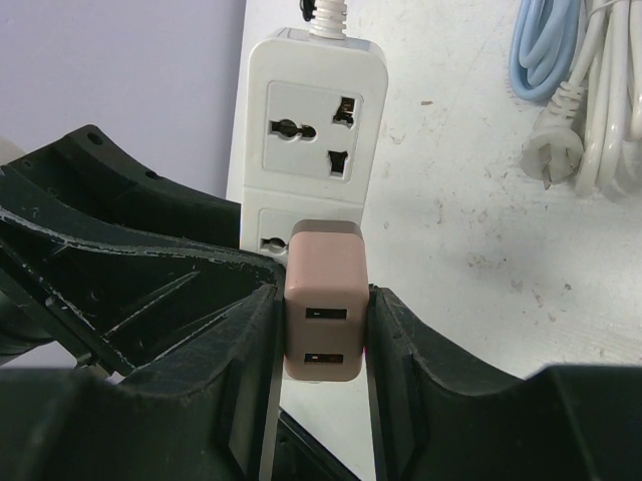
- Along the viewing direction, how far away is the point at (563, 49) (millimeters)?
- 240 millimeters
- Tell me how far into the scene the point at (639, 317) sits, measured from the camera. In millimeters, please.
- 229 millimeters
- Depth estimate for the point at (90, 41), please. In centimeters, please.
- 58.4 centimeters
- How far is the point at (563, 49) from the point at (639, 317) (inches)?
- 6.1 inches
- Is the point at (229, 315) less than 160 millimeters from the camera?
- Yes
